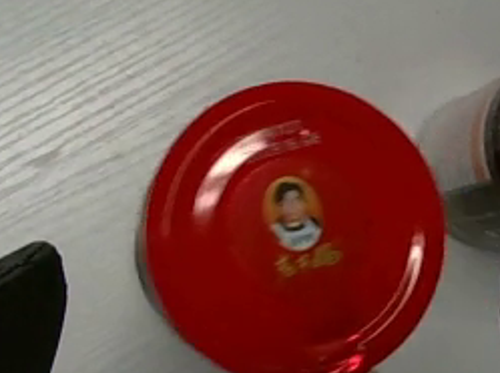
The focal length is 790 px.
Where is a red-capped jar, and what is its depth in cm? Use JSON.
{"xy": [290, 245], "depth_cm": 16.3}
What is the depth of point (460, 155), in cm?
27.1
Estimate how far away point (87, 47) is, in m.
0.293
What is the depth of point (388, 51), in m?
0.320
